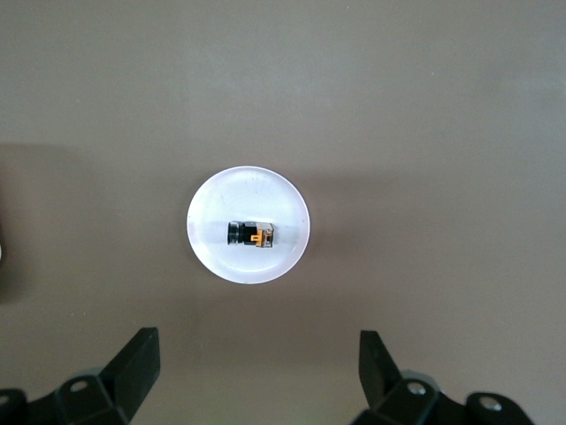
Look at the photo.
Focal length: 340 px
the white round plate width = 19 cm
